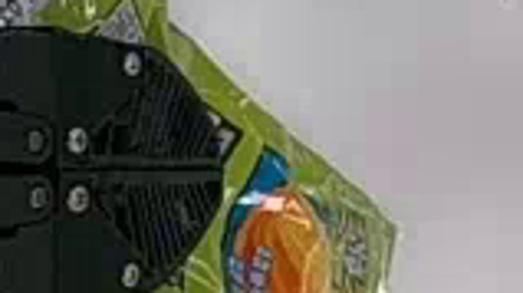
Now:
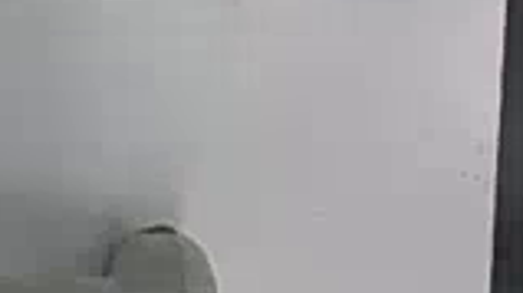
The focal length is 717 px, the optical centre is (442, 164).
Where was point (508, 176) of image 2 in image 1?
out of view
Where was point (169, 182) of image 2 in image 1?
out of view
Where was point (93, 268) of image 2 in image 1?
out of view
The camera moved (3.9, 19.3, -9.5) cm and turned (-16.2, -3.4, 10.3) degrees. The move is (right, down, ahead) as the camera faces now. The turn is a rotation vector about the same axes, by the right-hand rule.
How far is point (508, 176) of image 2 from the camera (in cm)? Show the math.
In image 1: out of view, so can't triangulate
Depth ≈ 231.2 cm
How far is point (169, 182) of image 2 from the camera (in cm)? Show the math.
In image 1: out of view, so can't triangulate
Depth ≈ 33.6 cm
